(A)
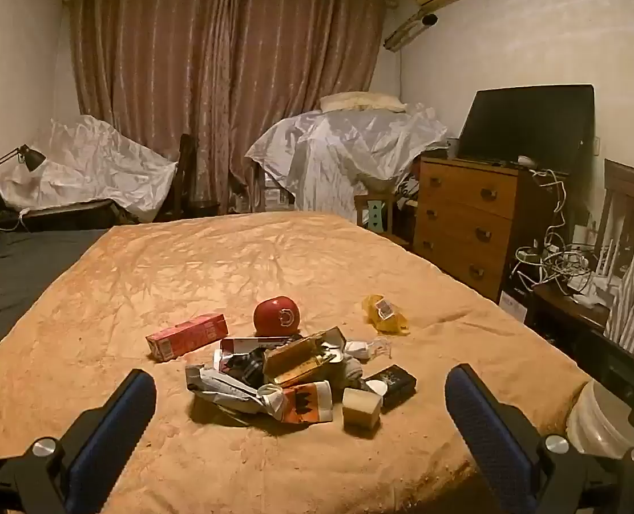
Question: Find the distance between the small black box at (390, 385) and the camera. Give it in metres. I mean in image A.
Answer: 0.436 meters

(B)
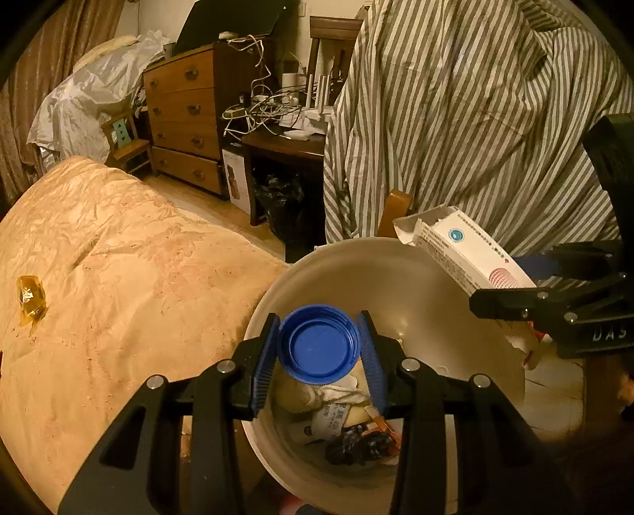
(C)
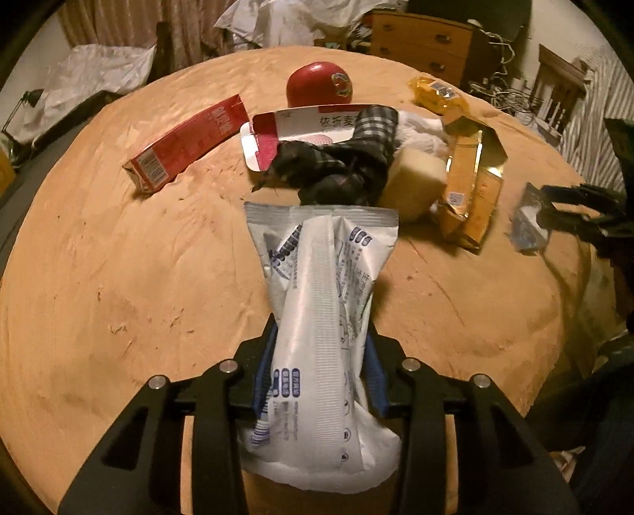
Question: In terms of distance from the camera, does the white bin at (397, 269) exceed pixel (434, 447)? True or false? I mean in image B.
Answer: True

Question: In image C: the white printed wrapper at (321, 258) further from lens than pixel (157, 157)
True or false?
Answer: False

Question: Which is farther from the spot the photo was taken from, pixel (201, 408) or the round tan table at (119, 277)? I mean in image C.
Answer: The round tan table at (119, 277)

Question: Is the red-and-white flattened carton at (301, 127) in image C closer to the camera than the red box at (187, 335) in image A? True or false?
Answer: True

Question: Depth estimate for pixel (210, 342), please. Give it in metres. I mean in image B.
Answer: 0.186 meters

